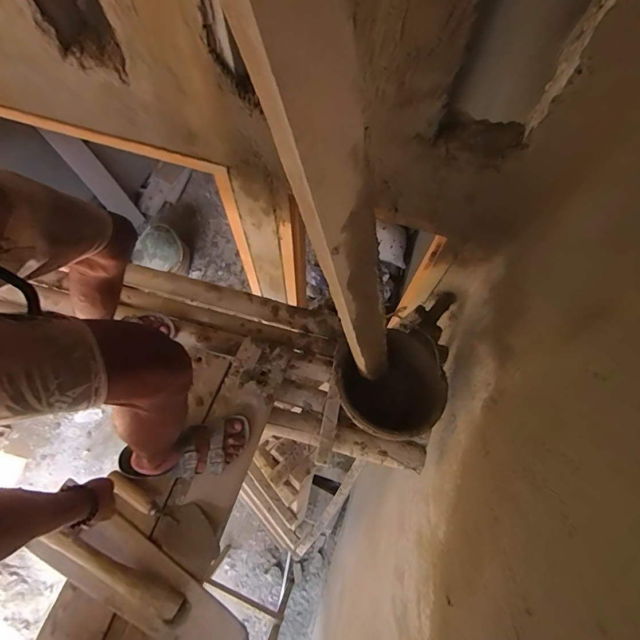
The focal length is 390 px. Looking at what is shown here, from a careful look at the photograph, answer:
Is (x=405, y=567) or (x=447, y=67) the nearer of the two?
(x=447, y=67)

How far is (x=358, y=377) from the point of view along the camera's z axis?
3.343 ft

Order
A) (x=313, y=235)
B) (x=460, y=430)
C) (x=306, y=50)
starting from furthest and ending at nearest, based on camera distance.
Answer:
(x=460, y=430) → (x=313, y=235) → (x=306, y=50)

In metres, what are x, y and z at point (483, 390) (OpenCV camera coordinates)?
(0.354, 0.152, 0.852)

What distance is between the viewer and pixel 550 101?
0.66 meters

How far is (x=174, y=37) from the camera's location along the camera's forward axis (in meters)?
0.71

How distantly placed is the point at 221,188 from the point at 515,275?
798 millimetres

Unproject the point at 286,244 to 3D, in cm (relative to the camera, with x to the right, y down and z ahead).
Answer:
(-10.6, -23.7, 123.5)

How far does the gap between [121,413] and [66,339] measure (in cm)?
14.8

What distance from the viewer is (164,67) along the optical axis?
0.78 meters

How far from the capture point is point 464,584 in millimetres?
678

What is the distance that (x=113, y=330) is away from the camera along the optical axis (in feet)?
1.53

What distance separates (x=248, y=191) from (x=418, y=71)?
21.71 inches

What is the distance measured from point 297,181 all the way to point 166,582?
811 millimetres

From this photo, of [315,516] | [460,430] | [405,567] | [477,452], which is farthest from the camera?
[315,516]

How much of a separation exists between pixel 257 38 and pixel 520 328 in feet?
2.30

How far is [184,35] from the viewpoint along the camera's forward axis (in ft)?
2.29

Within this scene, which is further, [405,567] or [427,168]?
[405,567]

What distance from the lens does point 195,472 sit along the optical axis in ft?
2.73

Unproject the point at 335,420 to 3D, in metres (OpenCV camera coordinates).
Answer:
(0.037, 0.246, 0.963)

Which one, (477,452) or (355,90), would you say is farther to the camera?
(477,452)

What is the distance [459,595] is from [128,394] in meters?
0.65

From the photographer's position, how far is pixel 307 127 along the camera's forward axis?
25.5 cm
